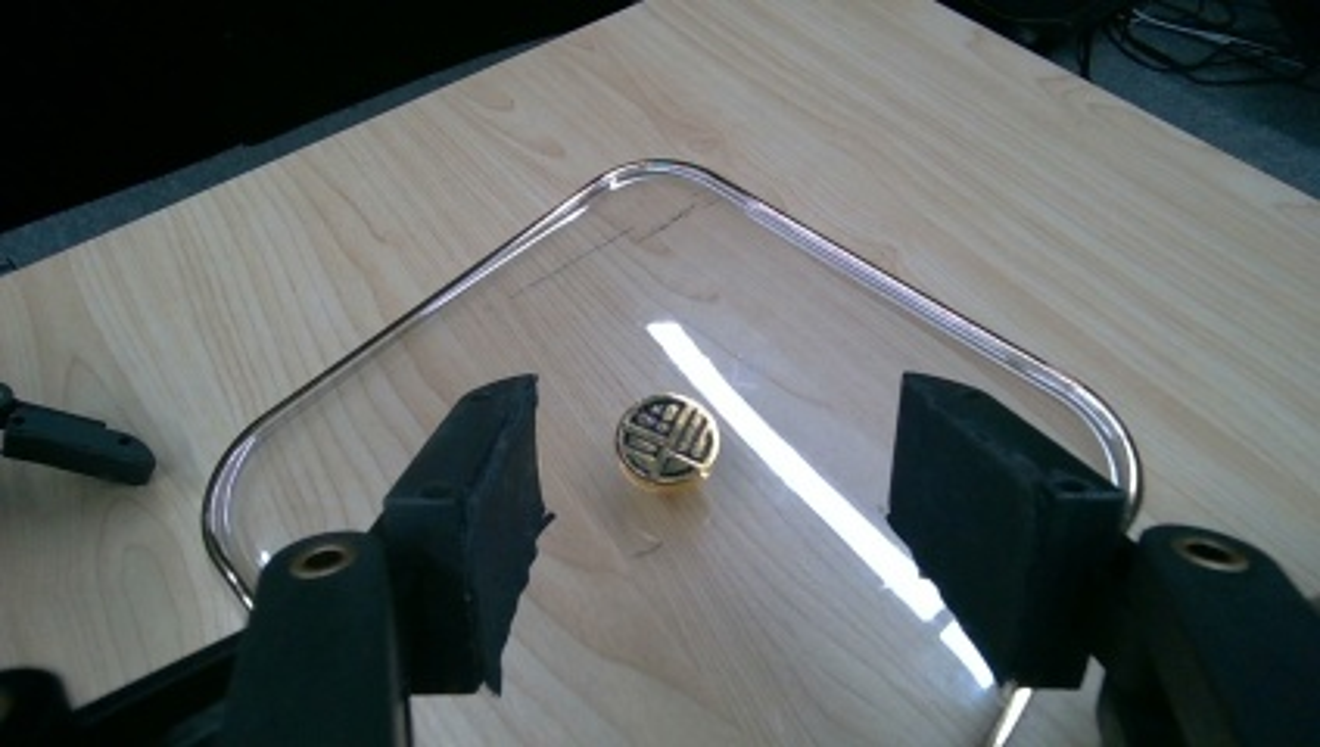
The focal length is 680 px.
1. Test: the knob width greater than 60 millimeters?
no
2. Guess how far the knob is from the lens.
~213 millimeters
